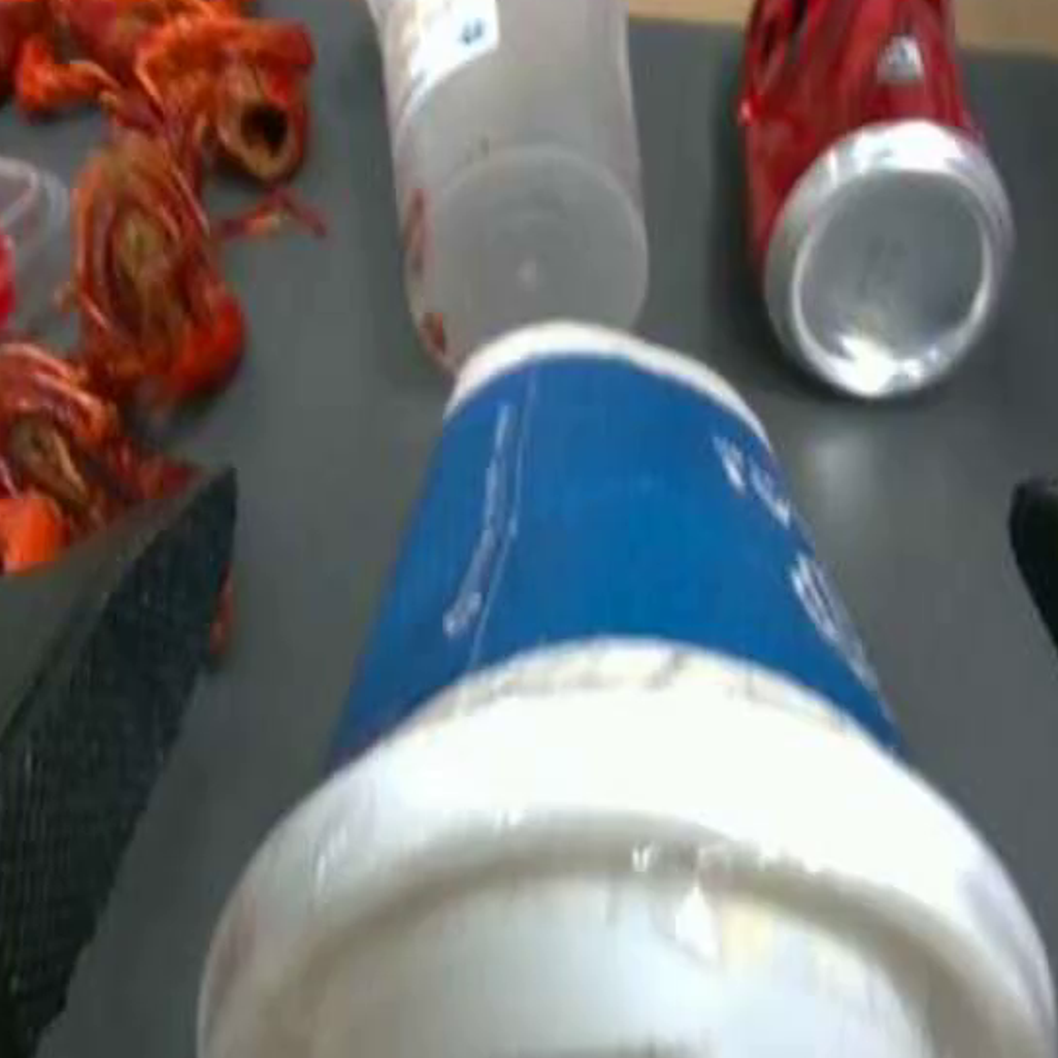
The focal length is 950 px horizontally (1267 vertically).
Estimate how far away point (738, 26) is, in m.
0.38
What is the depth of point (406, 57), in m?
0.24
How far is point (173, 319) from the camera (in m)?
0.25
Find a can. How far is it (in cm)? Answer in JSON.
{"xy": [882, 231], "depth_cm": 22.6}
